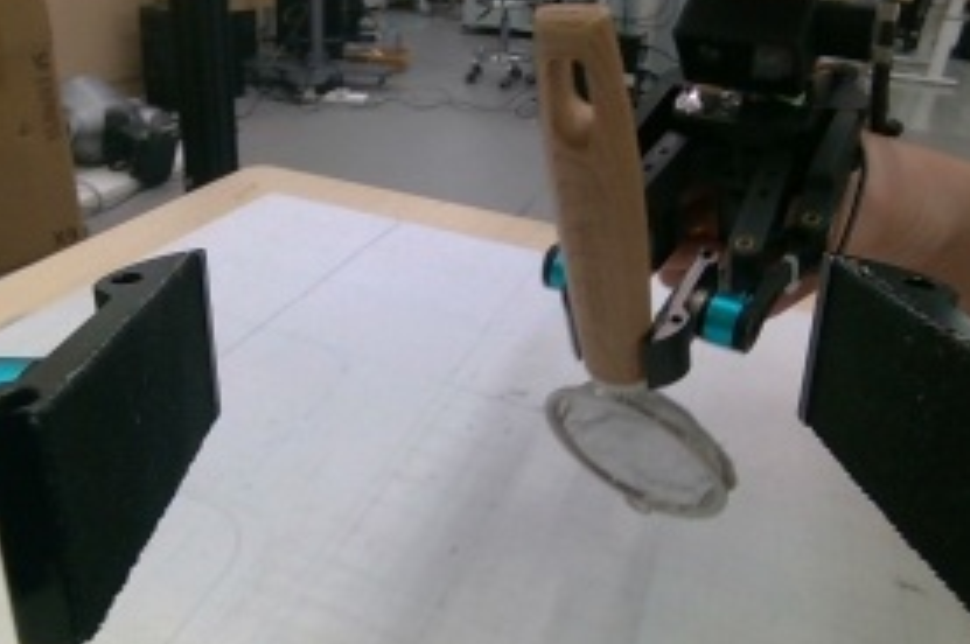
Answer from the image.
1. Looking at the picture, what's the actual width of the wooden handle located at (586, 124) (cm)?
2.0 cm
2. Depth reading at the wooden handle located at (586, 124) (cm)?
16.9 cm
